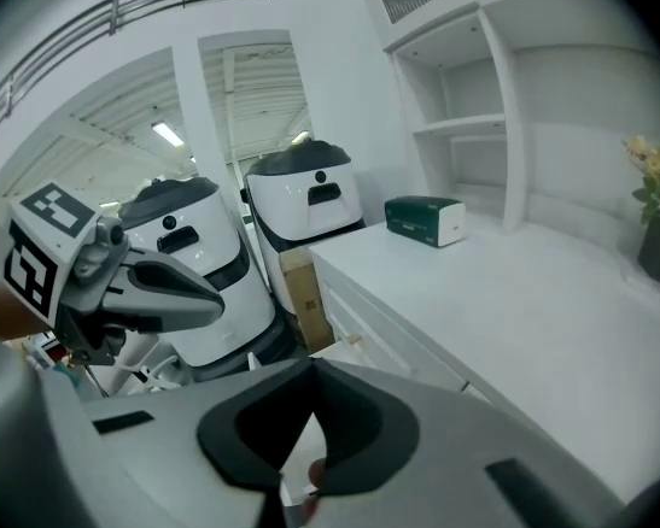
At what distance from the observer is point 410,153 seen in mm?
500

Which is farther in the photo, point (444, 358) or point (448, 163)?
point (448, 163)

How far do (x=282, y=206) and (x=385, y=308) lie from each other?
683mm

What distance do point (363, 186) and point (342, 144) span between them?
1.147 feet

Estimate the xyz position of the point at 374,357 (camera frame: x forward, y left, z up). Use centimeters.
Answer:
(32.9, -8.9, -18.1)

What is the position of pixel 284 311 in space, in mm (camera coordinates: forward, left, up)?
(1104, 287, -301)

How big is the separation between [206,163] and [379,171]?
1.217 metres

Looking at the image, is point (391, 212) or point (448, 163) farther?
point (448, 163)

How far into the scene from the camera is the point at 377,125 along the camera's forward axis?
834 mm

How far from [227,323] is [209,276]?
0.253 metres

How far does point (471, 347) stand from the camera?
0.149m

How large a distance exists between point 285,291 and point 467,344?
3.072ft

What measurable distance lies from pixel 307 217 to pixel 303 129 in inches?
194.64

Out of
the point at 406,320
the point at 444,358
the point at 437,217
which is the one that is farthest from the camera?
the point at 437,217

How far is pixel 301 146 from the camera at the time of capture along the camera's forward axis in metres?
0.726

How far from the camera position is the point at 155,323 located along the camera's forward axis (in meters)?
0.103

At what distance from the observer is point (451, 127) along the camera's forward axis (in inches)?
14.46

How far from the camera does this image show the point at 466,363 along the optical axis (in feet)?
0.453

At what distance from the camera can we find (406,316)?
8.23 inches

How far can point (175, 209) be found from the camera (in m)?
0.550

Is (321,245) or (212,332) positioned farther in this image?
(212,332)

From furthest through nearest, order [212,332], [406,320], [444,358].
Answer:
[212,332]
[406,320]
[444,358]

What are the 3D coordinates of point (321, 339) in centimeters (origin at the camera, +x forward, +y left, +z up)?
(72.2, 3.2, -31.3)
